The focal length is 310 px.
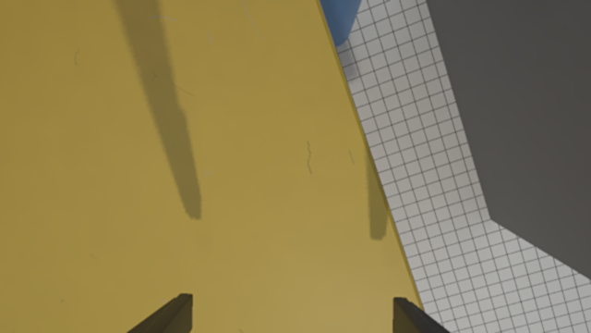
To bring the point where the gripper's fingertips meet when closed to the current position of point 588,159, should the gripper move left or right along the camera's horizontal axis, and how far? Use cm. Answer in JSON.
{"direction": "right", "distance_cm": 38.3}

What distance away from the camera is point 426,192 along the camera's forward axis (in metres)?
0.757

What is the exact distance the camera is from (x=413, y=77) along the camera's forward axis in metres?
0.717

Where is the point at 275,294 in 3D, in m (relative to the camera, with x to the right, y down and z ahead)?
(-0.011, 0.072, 0.174)

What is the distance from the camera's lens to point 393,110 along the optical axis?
28.84 inches

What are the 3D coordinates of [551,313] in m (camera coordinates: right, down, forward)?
(0.652, 0.372, 0.781)

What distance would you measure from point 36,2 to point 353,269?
217 mm

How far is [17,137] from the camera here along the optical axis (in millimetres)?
171

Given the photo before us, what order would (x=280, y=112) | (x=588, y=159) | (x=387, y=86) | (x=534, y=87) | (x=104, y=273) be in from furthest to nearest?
(x=387, y=86) → (x=534, y=87) → (x=588, y=159) → (x=104, y=273) → (x=280, y=112)

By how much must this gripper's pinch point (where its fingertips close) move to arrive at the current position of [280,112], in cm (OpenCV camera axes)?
(-0.7, -9.3, 2.0)

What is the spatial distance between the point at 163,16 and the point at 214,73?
0.038 meters

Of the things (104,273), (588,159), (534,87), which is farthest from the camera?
(534,87)

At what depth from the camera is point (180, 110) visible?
16.1 cm

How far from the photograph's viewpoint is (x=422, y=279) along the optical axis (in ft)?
2.604

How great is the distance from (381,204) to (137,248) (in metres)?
0.139

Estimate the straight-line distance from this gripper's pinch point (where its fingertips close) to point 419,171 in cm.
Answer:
68.7

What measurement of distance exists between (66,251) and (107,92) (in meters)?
0.096

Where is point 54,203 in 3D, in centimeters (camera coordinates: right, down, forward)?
(-13.8, 2.1, 17.6)

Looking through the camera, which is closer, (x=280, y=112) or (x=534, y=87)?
(x=280, y=112)

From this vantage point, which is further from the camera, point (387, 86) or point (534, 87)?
point (387, 86)

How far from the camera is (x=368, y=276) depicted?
0.550ft

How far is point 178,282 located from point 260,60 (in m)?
0.132

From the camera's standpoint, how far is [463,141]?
2.400 ft

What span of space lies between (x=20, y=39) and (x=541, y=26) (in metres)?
0.534

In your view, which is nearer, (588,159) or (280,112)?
(280,112)

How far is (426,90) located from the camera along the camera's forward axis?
0.719m
